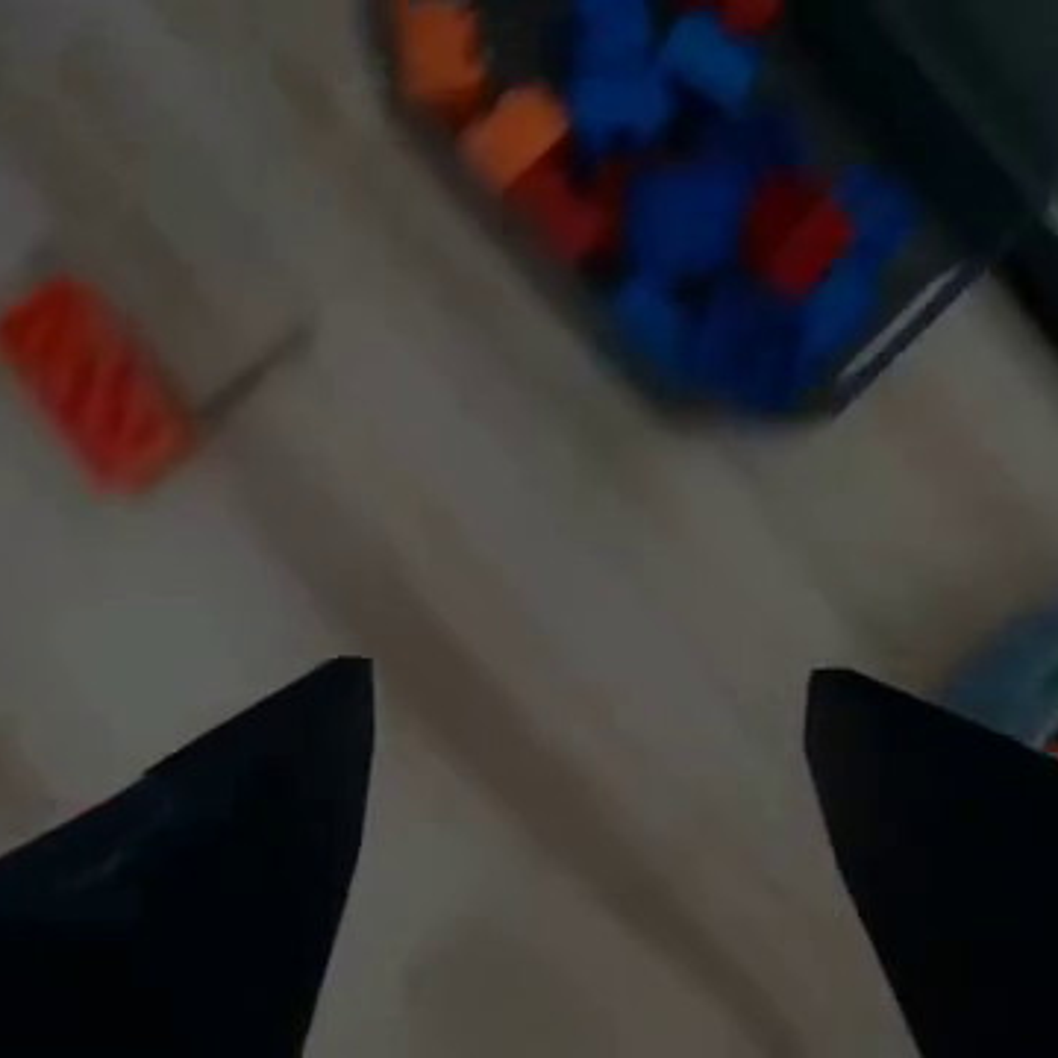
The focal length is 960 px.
Operator: I need the width of the small blue brick near (615, 104). (in centimeters)
Robot: 2.3 centimetres
Operator: Looking at this picture, how long is the small blue brick near (615, 104)? (in centimeters)
Robot: 3.3 centimetres
Operator: How far are the small blue brick near (615, 104) and the orange brick near (518, 133) from each other? (in centimeters)
Robot: 3.4 centimetres
